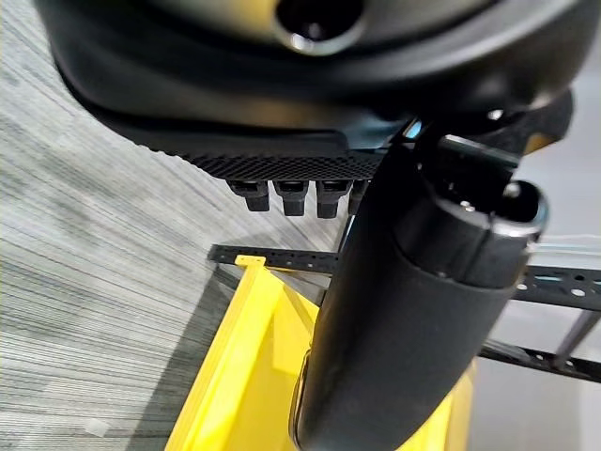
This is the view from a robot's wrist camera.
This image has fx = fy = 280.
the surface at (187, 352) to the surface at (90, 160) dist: 49.1 centimetres
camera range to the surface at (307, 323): 76.3 centimetres
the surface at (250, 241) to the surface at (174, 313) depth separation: 18.0 centimetres
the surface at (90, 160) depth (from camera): 55.4 centimetres
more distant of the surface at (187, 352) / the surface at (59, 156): The surface at (187, 352)
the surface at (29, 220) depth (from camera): 48.6 centimetres
